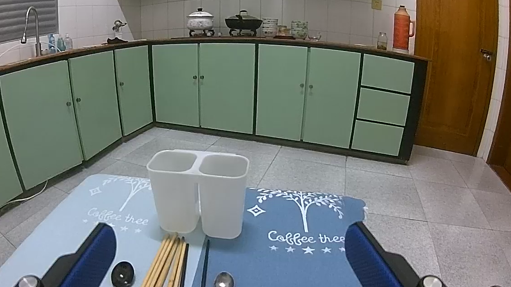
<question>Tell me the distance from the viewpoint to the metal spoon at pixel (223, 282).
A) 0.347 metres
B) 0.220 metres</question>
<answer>A)</answer>
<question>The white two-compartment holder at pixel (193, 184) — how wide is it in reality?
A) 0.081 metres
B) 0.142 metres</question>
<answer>B)</answer>
